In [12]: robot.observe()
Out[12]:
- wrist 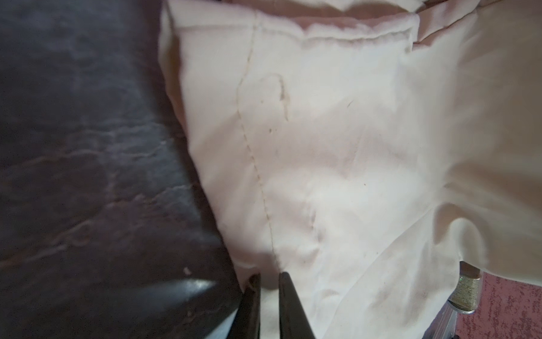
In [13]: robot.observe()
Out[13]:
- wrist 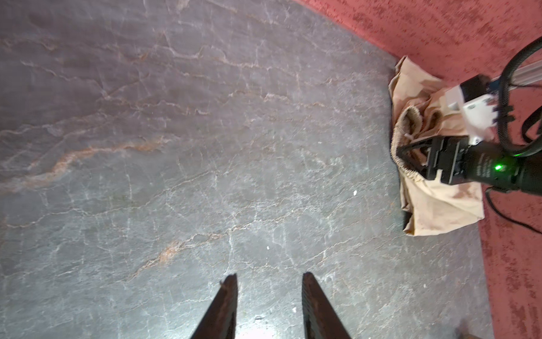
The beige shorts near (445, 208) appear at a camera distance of 409mm.
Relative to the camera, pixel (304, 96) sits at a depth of 305mm.
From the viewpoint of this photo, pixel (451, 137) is 301mm away.
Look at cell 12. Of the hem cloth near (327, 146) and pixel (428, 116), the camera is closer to the hem cloth near (327, 146).
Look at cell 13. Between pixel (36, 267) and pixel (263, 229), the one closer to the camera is pixel (36, 267).
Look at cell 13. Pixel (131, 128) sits 195mm from the camera.
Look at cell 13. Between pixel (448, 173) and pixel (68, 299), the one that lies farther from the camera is pixel (448, 173).
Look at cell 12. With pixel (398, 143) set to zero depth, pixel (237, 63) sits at -88mm.
